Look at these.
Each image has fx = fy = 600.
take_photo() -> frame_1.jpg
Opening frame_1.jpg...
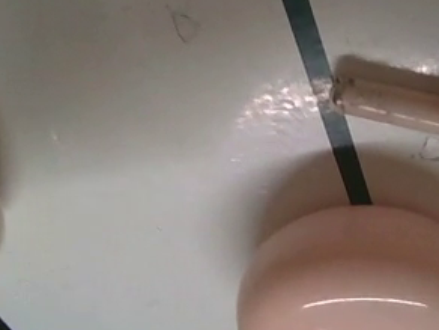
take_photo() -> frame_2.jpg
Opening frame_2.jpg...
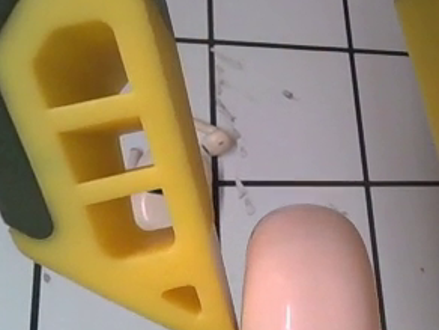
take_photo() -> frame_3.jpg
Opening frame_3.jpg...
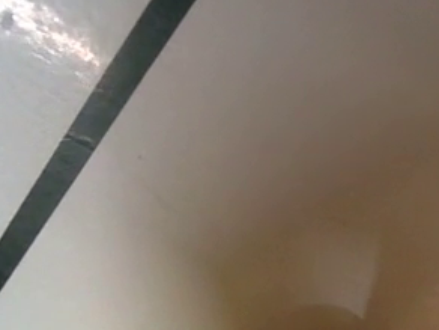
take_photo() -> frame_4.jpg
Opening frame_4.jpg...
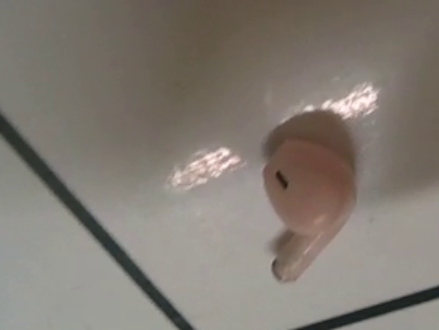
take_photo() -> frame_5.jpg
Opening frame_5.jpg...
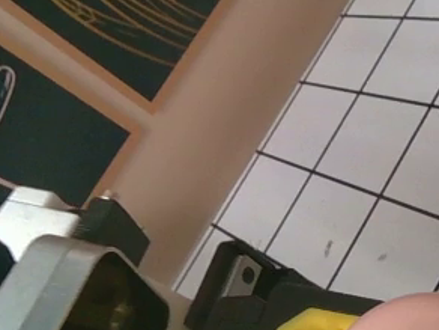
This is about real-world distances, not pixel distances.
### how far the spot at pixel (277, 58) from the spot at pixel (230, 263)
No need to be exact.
59 centimeters

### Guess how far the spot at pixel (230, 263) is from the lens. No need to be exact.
23 centimeters

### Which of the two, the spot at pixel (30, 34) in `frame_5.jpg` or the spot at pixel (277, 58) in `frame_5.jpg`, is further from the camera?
the spot at pixel (277, 58) in `frame_5.jpg`

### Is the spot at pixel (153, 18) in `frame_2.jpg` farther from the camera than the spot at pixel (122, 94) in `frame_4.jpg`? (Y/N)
N

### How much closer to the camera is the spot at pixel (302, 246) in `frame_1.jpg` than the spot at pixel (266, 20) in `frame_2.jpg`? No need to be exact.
32 centimeters

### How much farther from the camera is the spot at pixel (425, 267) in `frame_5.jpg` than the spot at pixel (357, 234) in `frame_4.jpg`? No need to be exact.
35 centimeters

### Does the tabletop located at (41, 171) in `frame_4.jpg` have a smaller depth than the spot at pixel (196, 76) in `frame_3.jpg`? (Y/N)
N

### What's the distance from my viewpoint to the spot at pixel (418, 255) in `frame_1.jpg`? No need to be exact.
10 centimeters

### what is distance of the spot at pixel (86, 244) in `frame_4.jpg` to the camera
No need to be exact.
13 centimeters

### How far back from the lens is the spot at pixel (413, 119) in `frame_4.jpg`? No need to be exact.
10 centimeters

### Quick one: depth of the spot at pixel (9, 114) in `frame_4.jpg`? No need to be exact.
11 centimeters

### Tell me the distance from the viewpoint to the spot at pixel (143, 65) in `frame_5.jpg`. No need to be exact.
70 centimeters

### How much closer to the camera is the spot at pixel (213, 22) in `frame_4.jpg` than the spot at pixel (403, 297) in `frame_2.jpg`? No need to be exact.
27 centimeters

